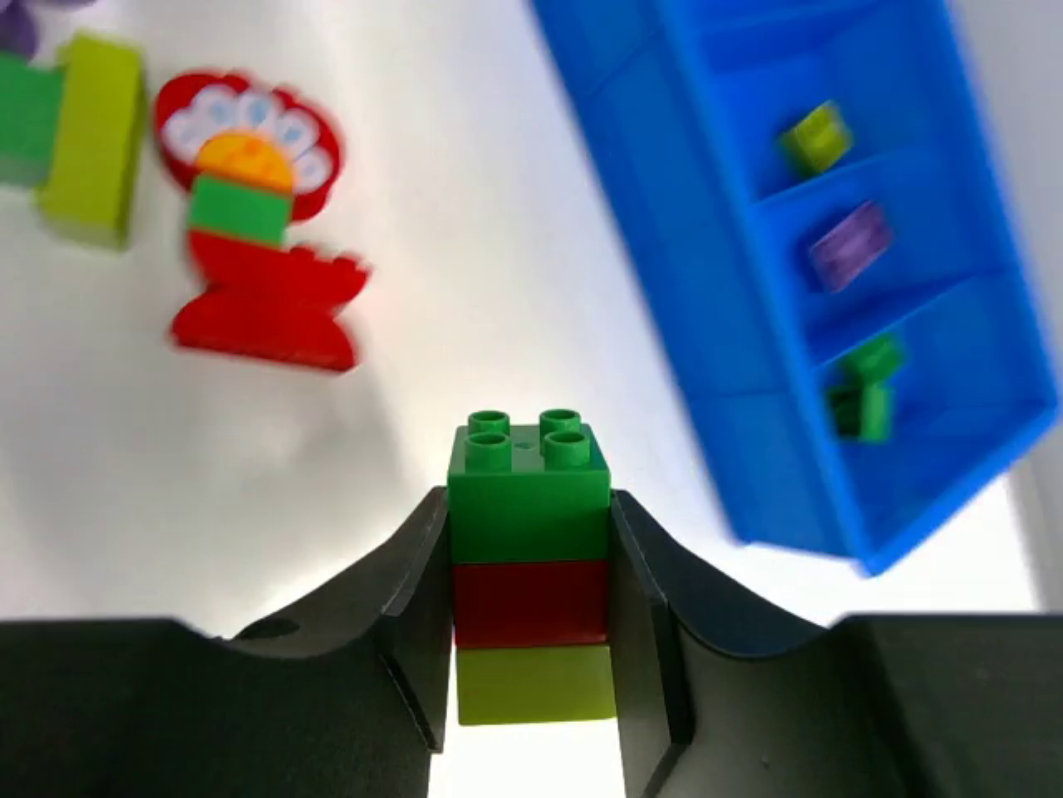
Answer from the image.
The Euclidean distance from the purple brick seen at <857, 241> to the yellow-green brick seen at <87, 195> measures 38 cm.
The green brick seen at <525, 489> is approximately 3 cm in width.
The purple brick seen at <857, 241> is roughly 3 cm across.
